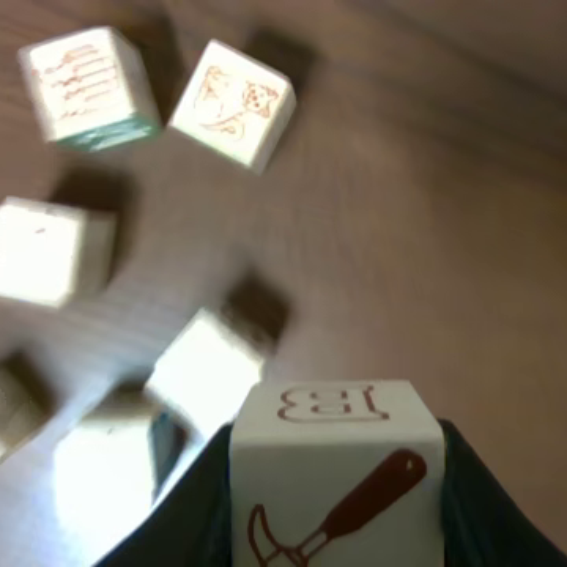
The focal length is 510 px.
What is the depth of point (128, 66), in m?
0.18
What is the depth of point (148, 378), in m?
0.22
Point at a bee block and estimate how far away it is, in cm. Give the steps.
Location: (84, 68)
Edge pixels: (35, 106), (145, 74)
Apparent span = √((145 - 35)² + (106 - 74)²) = 115 px
Physical span ≈ 4.1 cm
Distance from the camera = focal length · physical span / apparent span = 510 · 4.1 / 115 = 18.2 cm
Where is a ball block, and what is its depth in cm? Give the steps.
Location: (237, 101)
Edge pixels: (214, 149), (258, 61)
Apparent span = √((258 - 214)² + (149 - 61)²) = 98 px
Physical span ≈ 3.4 cm
Distance from the camera = focal length · physical span / apparent span = 510 · 3.4 / 98 = 17.7 cm
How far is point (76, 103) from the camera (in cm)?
17.7
